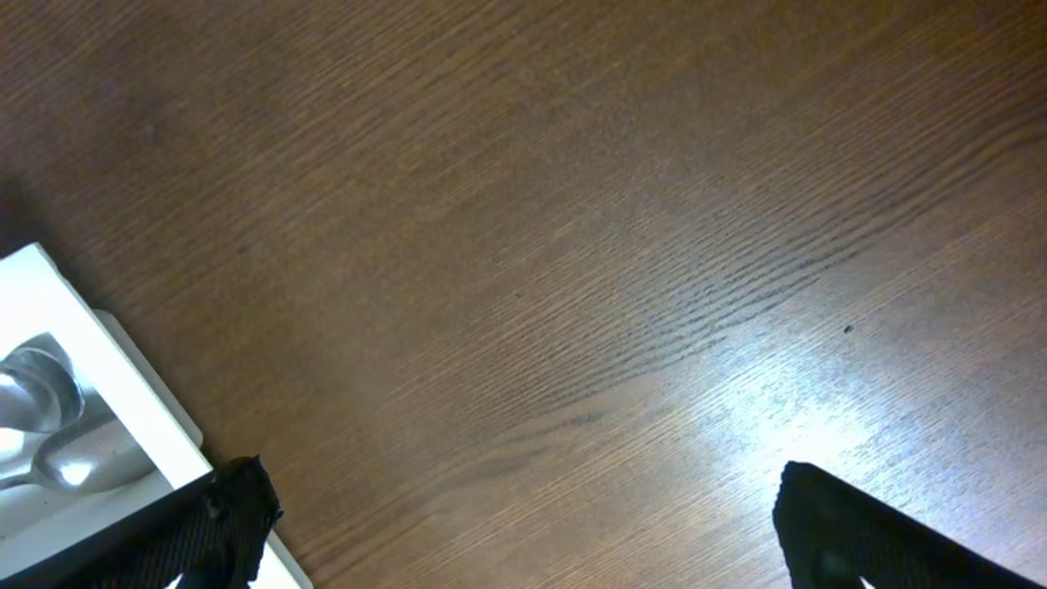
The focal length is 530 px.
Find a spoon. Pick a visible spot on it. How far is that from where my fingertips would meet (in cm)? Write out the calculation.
Where the fingertips would meet: pixel (517, 487), depth: about 9.5 cm
Spoon: pixel (89, 458), depth: about 24.9 cm
Ahead = object depth - fingertip depth = 24.9 - 9.5 = 15.4 cm
Right of the fingertips: about -20.3 cm
Down from the fingertips: about 4.4 cm
Straight-line distance = sqrt(ahead^2 + right^2 + down^2) = sqrt(15.4^2 + (-20.3)^2 + 4.4^2) = 25.9 cm
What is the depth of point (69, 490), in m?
0.251
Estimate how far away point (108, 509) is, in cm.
25.8
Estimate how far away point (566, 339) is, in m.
0.273
